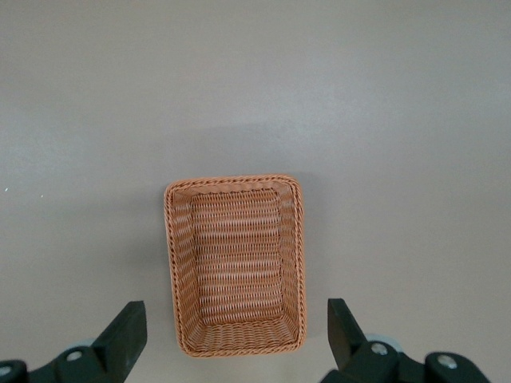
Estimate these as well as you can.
### Determine if the end effector, advanced 0.67 metres along its pointing direction, would still be short of the brown basket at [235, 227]. Reply YES or NO.
NO

### Relative to the hand, does the brown basket fall on the left or right? Tell me briefly.
left

